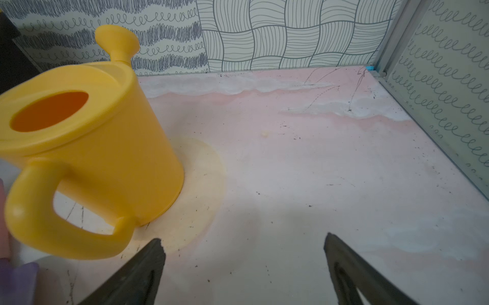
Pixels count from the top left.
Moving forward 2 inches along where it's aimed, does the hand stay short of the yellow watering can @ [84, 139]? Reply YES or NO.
NO
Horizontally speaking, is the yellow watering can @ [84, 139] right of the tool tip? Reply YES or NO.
NO
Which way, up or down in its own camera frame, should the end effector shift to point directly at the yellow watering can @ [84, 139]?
Up
